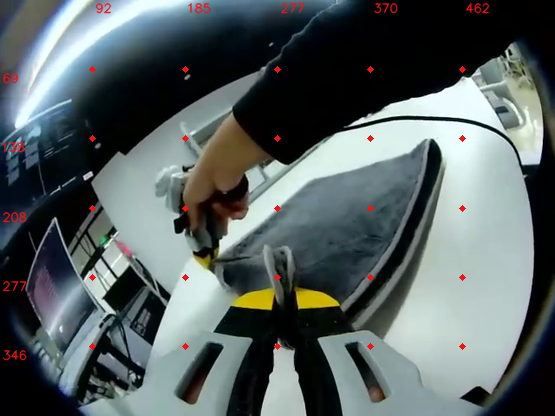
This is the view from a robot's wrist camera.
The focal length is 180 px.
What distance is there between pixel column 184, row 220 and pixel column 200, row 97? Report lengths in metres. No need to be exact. The distance from pixel column 184, row 220 to pixel column 200, row 97 is 3.2 m.
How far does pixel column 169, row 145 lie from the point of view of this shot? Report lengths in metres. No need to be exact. From the viewpoint of this photo, pixel column 169, row 145 is 2.4 m away.
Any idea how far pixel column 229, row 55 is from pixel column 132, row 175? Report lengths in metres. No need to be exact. The estimated distance from pixel column 132, row 175 to pixel column 229, row 55 is 2.4 m.
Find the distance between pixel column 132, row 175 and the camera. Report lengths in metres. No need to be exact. The distance from the camera to pixel column 132, row 175 is 2.1 m.
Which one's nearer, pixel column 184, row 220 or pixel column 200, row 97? Out of pixel column 184, row 220 and pixel column 200, row 97, closest to the camera is pixel column 184, row 220.
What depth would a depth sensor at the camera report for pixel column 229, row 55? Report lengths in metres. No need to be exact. From the viewpoint of this photo, pixel column 229, row 55 is 2.1 m away.
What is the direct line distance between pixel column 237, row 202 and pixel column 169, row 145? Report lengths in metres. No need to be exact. The distance from pixel column 237, row 202 to pixel column 169, row 145 is 2.9 m.
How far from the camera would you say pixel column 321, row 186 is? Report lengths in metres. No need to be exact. Looking through the camera, pixel column 321, row 186 is about 0.4 m away.
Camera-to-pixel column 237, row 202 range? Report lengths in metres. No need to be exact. Looking through the camera, pixel column 237, row 202 is about 0.3 m away.
